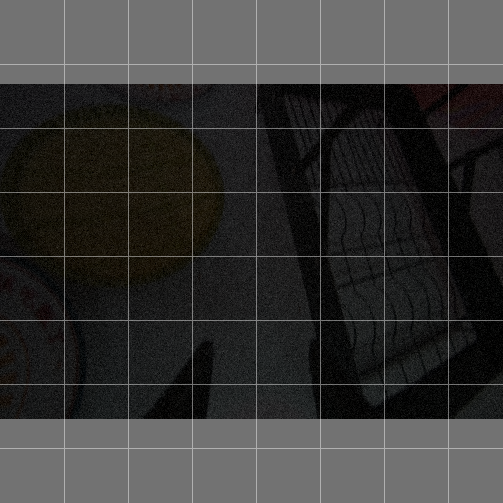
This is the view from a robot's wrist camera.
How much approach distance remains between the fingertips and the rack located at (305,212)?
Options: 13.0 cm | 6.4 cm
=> 13.0 cm
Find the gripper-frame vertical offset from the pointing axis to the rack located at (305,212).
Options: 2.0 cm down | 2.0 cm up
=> 2.0 cm up
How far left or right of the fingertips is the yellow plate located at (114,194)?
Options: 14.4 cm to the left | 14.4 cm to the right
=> 14.4 cm to the left
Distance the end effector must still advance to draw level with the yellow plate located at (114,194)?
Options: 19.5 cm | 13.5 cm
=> 13.5 cm
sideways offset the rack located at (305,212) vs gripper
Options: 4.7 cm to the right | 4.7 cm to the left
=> 4.7 cm to the right
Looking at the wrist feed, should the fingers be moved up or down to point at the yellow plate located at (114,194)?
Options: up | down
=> up
